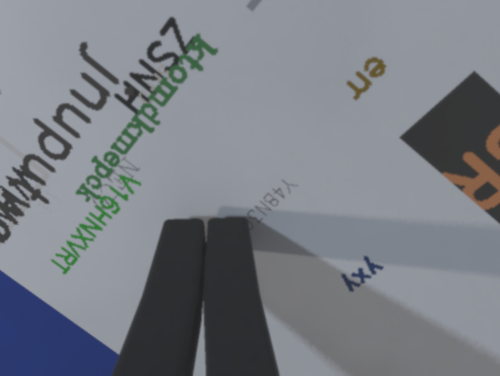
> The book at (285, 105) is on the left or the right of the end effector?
Right.
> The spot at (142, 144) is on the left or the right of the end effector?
Left.
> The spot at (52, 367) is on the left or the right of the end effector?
Left.
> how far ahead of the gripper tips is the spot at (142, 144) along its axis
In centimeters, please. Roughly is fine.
Roughly 1 cm.
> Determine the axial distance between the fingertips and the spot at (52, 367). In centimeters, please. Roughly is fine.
Roughly 2 cm.
